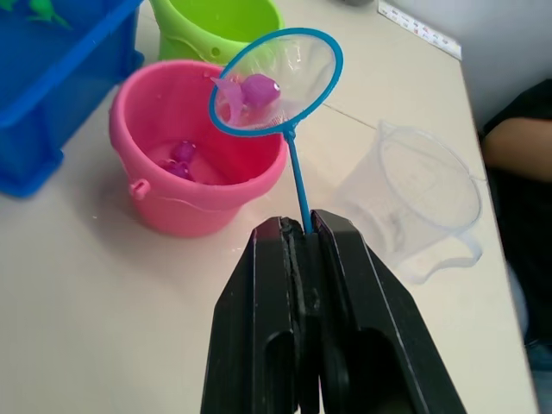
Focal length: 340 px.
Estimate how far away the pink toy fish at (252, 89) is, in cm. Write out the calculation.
Real size ≈ 3.0 cm
Opposite edges: (226, 100), (275, 81)
Size in the image = √((275 − 226)² + (100 − 81)²) = 53 px
Distance = focal length × real size / size in the image = 340 × 3.0 / 53 = 19.2 cm
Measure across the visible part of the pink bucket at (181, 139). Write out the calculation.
Real size ≈ 10.3 cm
Opposite edges: (130, 76), (238, 209)
Size in the image = √((238 − 130)² + (209 − 76)²) = 171 px
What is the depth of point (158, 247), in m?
0.244
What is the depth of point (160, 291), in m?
0.230
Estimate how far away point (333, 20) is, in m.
0.517
